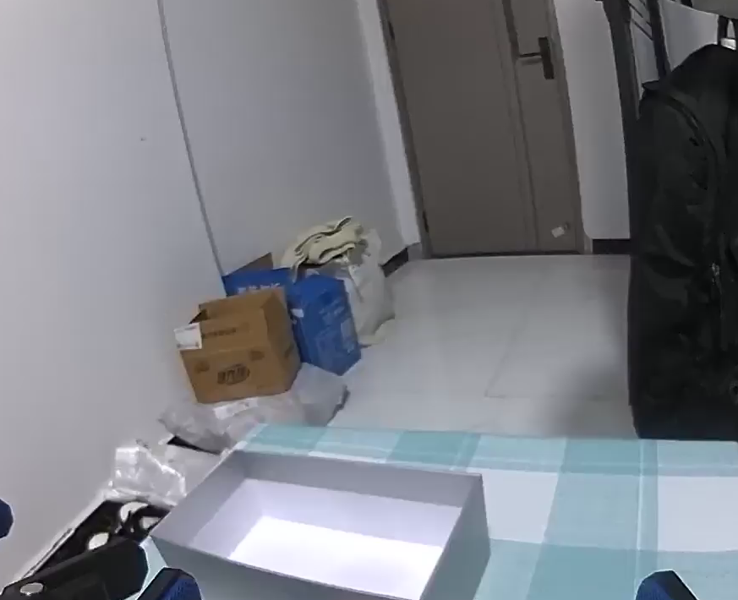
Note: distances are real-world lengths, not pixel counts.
<question>What distance is there between point 234,334 and point 103,269?</question>
<answer>The vector from point 234,334 to point 103,269 has a length of 37 centimetres.</answer>
<question>Is point 300,477 less than 20 centimetres away from where the picture was taken? True or false?</question>
<answer>False.</answer>
<question>How much farther into the scene does point 516,170 lie than point 103,269?</question>
<answer>From the camera, point 516,170 is more distant than point 103,269 by 132 centimetres.</answer>
<question>Camera-to-point 419,255 range?</question>
<answer>The z-distance from the camera to point 419,255 is 285 centimetres.</answer>
